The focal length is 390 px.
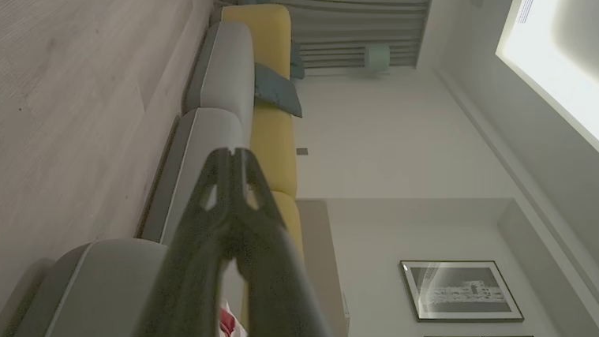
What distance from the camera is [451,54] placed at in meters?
4.58

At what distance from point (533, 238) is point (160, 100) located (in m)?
2.71

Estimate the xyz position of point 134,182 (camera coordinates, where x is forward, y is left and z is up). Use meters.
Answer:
(1.375, 0.611, -0.056)

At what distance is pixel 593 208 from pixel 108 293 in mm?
3249

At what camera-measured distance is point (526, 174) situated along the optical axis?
3.41 metres

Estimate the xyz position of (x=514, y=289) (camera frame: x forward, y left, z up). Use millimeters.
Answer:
(2955, -1440, -806)

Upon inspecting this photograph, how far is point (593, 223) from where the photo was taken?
2.95 metres

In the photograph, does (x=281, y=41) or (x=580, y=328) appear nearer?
(x=580, y=328)

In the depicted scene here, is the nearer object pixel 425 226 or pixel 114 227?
pixel 114 227

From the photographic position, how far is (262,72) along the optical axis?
3157mm

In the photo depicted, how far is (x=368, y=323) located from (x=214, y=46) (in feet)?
6.75

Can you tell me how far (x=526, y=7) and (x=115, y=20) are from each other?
358.6 cm

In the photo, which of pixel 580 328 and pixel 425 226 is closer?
pixel 580 328

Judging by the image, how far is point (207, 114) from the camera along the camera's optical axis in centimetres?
194.7

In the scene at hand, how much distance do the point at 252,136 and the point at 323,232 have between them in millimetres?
820

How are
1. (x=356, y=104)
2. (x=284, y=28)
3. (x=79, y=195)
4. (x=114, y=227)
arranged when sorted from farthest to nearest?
(x=356, y=104) → (x=284, y=28) → (x=114, y=227) → (x=79, y=195)

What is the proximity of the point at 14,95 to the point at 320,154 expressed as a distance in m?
2.74

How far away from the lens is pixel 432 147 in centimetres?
355.2

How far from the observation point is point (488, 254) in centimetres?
314.4

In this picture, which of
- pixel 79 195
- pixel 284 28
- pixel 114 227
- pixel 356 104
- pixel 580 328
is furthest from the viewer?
pixel 356 104

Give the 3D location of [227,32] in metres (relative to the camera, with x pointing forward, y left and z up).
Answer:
(2.748, 0.538, 1.018)

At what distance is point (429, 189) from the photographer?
3132 mm

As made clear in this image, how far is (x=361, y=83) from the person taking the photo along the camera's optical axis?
436.4cm
